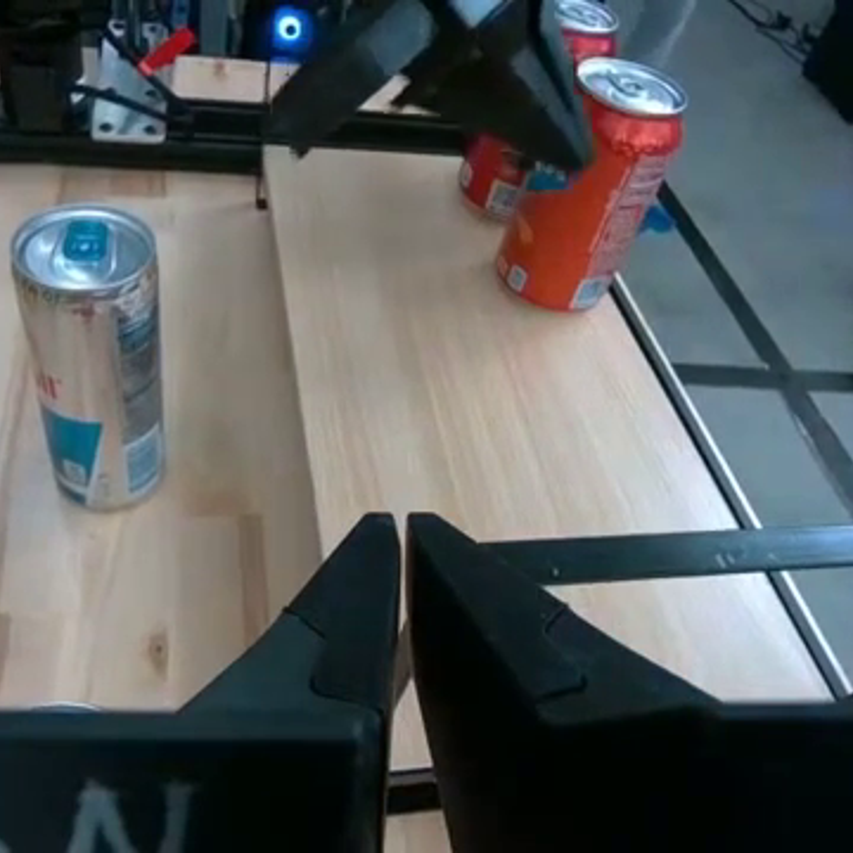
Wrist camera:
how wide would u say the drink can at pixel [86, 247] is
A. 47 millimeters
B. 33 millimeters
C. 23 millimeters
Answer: A
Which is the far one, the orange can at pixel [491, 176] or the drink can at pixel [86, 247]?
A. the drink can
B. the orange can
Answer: B
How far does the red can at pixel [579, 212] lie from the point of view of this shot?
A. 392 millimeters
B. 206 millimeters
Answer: A
